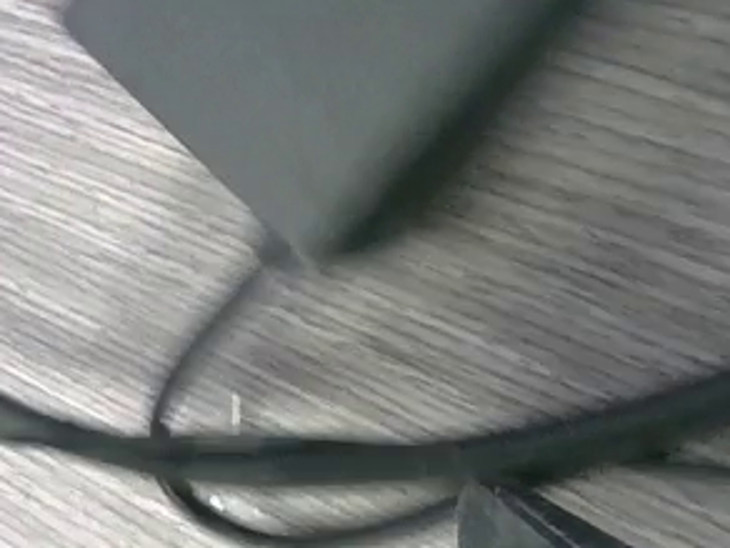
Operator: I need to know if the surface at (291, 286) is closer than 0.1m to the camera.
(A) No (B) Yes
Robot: (A) No
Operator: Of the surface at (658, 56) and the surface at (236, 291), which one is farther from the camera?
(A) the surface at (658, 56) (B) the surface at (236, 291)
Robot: (B) the surface at (236, 291)
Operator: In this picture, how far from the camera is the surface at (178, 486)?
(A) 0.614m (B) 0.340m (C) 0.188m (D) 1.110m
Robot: (C) 0.188m
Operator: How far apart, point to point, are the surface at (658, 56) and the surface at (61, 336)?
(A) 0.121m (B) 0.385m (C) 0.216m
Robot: (A) 0.121m
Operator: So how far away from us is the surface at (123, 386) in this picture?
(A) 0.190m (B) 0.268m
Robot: (A) 0.190m
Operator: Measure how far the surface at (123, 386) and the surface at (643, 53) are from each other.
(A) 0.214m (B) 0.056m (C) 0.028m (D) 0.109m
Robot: (D) 0.109m
